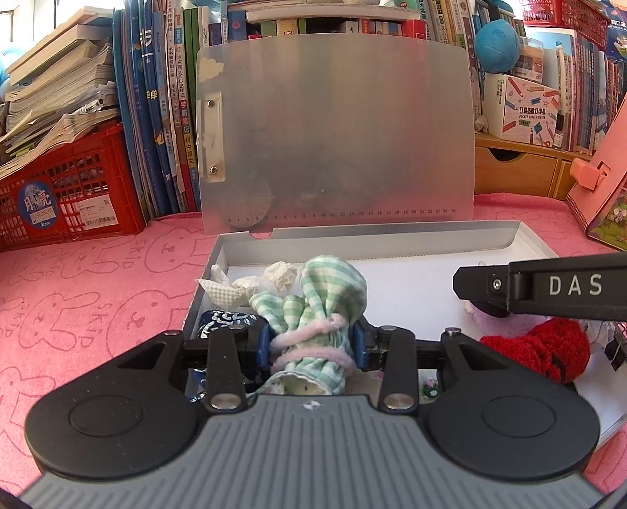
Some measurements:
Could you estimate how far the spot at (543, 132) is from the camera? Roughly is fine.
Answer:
12 in
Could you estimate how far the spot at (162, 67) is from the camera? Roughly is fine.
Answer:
10 in
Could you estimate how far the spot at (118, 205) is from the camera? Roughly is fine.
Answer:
12 in
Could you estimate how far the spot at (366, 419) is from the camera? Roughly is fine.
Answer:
2 in
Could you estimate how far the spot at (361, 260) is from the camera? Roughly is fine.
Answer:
10 in
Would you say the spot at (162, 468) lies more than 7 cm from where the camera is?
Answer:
no
